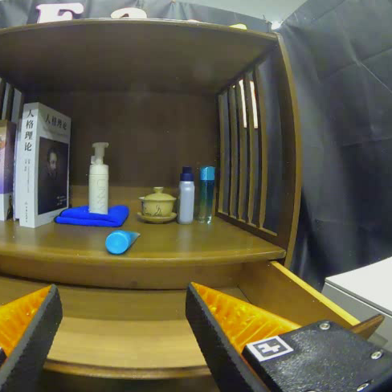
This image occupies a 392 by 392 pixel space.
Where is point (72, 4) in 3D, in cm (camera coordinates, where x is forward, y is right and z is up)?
(115.7, -70.4, 147.8)

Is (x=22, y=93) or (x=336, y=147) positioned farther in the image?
(x=336, y=147)

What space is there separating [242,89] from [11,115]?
55.4 centimetres

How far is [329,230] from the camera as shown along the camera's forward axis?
110.9 centimetres

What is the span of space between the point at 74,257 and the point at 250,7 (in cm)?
223.5

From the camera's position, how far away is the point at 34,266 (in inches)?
15.76

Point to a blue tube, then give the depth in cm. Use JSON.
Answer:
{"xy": [119, 242], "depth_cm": 33.3}

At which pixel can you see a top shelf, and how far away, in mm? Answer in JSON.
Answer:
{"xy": [119, 51], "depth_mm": 397}

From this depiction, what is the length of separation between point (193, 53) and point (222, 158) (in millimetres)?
319

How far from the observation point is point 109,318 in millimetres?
337

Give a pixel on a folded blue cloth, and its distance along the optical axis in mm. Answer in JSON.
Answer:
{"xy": [89, 215], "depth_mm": 498}

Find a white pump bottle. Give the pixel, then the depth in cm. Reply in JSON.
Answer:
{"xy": [98, 180], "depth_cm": 54.6}

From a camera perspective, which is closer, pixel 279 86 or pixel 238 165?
pixel 279 86

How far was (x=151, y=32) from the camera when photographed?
0.337 meters

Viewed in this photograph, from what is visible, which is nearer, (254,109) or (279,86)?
(279,86)

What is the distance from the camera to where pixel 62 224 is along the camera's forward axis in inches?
18.77

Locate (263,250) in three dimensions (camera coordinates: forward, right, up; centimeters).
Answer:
(39.1, 10.8, -9.4)

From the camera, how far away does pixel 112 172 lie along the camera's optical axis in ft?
2.181

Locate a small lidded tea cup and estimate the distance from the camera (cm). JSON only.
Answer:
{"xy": [157, 205], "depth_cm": 55.9}

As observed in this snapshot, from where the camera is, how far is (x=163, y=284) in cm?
45.4

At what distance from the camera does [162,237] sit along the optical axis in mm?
452

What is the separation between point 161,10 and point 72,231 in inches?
68.56
